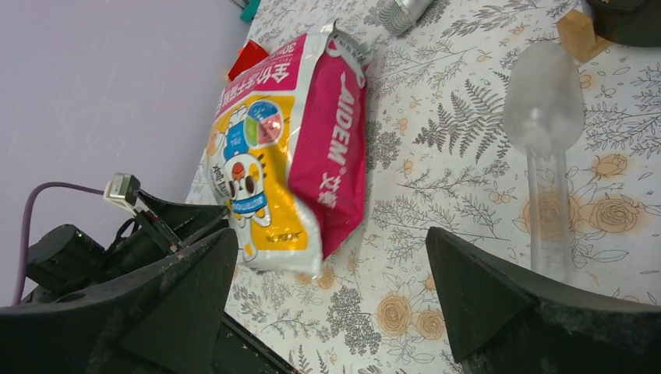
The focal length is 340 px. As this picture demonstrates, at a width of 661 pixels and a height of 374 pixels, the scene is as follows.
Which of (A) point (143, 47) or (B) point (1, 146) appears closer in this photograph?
(B) point (1, 146)

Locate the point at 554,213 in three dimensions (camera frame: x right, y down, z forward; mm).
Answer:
(180, 19, 273)

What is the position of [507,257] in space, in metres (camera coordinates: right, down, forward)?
(0.150, 0.057, 0.289)

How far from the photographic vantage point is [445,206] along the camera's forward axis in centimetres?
34.3

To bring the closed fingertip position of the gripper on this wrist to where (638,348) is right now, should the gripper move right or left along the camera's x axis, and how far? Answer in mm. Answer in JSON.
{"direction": "right", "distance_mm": 46}

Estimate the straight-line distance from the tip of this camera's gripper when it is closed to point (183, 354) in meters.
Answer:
0.07

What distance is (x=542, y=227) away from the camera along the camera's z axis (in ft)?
0.91

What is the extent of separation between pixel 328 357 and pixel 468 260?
1.086 feet

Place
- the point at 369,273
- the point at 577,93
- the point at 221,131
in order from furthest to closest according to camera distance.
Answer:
the point at 221,131 > the point at 369,273 > the point at 577,93

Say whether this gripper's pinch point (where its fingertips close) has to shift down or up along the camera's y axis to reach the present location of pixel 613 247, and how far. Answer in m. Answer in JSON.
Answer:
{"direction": "down", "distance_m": 0.023}

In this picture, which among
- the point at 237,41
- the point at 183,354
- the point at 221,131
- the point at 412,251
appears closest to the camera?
the point at 183,354

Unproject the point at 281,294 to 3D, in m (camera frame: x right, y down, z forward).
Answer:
(-0.072, 0.144, 0.468)

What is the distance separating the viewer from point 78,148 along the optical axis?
713 mm

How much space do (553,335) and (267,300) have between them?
0.46 meters

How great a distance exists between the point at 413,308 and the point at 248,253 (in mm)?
215

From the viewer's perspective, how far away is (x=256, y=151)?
1.297ft

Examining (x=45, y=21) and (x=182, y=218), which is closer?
(x=182, y=218)

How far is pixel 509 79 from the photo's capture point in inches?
12.94

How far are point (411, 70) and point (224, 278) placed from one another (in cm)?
38.3

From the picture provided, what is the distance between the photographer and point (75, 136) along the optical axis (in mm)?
707

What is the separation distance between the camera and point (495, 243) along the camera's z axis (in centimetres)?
29.9

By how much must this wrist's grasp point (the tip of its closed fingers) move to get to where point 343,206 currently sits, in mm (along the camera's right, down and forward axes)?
(12, -1, 236)

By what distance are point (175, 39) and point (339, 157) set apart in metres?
0.67

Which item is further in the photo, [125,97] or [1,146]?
[125,97]

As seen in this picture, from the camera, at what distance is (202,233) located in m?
0.46

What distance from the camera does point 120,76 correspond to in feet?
2.46

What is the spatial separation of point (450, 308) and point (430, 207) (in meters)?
0.24
